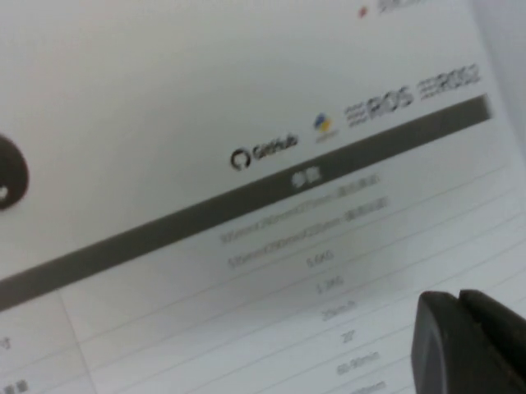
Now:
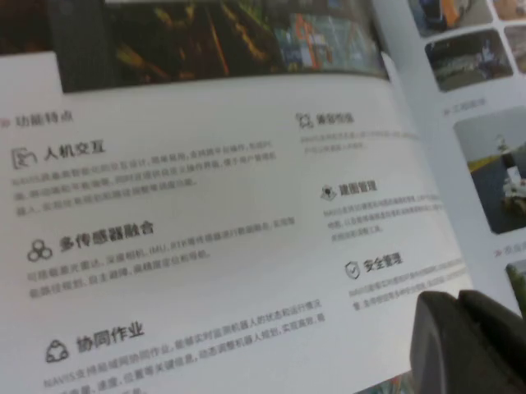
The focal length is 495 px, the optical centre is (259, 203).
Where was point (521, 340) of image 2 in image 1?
on the gripper
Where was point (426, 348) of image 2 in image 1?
on the gripper
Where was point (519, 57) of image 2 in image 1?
out of view
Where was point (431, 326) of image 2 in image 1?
on the gripper
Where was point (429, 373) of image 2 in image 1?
on the gripper
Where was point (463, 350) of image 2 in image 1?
on the gripper
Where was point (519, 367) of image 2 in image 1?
on the gripper
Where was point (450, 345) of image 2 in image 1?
on the gripper
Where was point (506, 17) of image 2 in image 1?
out of view
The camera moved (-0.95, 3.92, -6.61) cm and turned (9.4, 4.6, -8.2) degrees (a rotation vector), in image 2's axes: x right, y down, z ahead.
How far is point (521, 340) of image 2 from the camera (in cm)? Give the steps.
Match in image 1: it moves with the camera, so can't triangulate
Depth ~ 8.7 cm
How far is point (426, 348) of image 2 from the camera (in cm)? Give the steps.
Match in image 1: it moves with the camera, so can't triangulate
Depth ~ 10.6 cm
